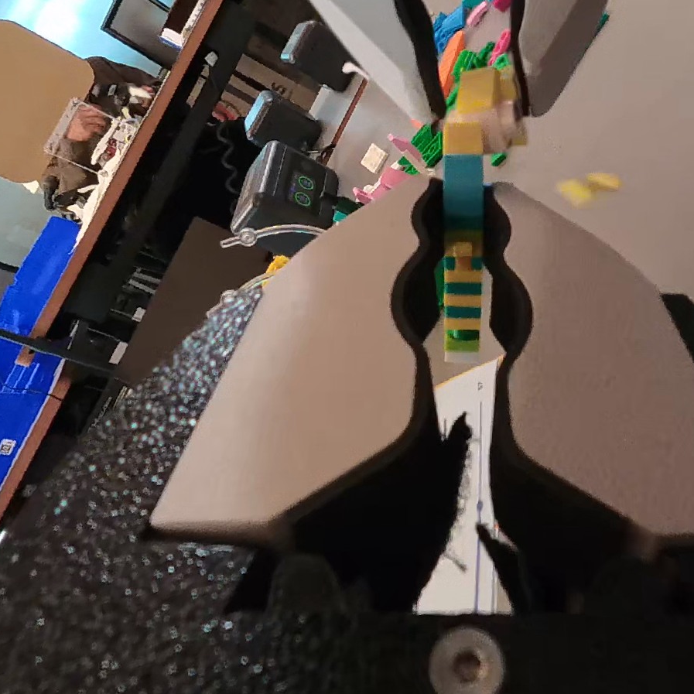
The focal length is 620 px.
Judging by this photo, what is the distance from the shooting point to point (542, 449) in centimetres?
7.1

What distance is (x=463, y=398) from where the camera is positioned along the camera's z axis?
0.782 ft

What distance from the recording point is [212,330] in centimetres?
9.3

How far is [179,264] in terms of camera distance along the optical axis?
65.5cm

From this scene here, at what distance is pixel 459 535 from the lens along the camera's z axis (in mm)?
214

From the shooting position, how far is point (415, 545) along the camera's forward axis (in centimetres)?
21.1

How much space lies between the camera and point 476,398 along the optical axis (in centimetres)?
23.1

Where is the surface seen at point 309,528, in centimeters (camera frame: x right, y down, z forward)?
(-0.3, 1.8, 7.0)

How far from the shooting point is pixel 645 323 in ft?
0.275

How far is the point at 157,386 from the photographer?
86mm
